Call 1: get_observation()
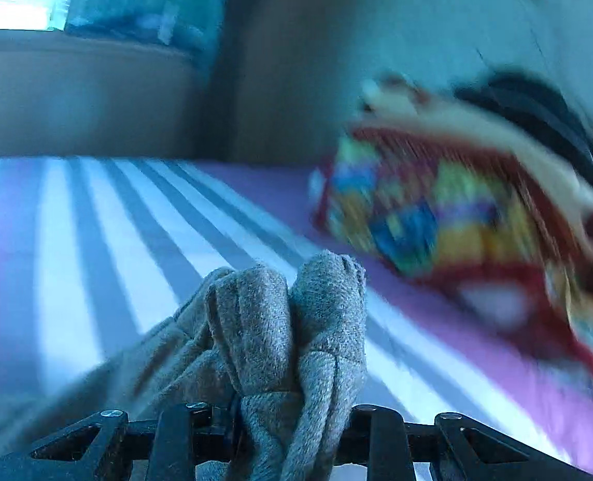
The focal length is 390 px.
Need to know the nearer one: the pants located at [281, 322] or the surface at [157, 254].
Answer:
the pants located at [281, 322]
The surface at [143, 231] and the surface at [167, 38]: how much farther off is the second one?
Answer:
approx. 50.2 in
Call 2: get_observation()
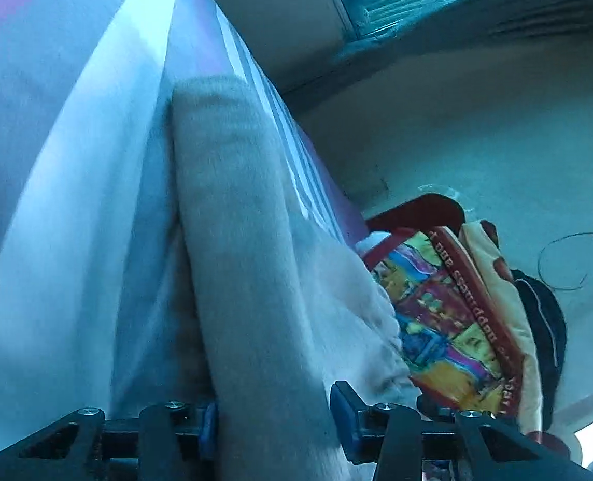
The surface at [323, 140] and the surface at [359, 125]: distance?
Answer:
approx. 9.2 in
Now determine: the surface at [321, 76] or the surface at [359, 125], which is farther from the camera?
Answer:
the surface at [359, 125]
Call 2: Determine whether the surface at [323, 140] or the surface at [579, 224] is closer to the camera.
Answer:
the surface at [579, 224]
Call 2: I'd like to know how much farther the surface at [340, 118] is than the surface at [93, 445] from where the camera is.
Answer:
approx. 81.1 in
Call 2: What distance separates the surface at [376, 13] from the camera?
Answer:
approx. 76.9 in
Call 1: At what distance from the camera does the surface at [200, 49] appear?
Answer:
approx. 71.9 in
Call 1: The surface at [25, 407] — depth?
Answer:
approx. 9.2 in
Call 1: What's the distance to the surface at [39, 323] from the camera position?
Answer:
approx. 13.6 in
